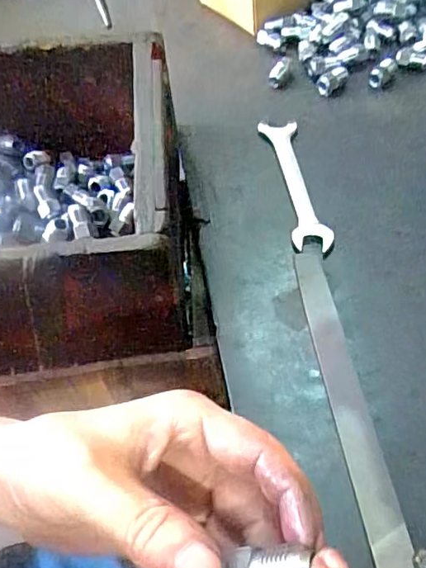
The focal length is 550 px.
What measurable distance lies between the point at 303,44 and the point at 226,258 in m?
0.303

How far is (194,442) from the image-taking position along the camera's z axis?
20.0 cm

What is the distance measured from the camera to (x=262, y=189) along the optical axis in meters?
0.509

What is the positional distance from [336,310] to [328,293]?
1.6 centimetres

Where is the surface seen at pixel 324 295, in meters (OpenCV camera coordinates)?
(0.087, 0.009, 0.427)

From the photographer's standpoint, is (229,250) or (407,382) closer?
(407,382)

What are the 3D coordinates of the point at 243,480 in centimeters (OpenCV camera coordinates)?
(1.2, 7.3, 19.9)

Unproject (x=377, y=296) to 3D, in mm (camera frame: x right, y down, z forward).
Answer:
(129, 10, 422)

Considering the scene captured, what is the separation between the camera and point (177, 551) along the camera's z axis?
0.543ft

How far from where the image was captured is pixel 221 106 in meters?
0.598

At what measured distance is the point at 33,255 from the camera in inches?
14.48

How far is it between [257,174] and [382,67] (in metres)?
0.199

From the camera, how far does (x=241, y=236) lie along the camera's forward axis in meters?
0.484

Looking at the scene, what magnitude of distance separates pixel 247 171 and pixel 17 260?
24.5 cm

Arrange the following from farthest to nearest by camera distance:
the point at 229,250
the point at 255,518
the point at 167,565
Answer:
the point at 229,250 → the point at 255,518 → the point at 167,565

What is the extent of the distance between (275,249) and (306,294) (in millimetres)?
52

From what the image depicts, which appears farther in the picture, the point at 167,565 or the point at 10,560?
the point at 10,560

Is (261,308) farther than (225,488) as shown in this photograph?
Yes

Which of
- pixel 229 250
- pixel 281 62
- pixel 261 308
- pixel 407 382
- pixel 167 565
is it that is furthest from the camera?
pixel 281 62

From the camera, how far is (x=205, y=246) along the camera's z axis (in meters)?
0.489

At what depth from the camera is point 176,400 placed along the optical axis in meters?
0.206

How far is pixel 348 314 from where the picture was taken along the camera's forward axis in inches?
16.35

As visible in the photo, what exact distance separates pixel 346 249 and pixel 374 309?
0.062 meters
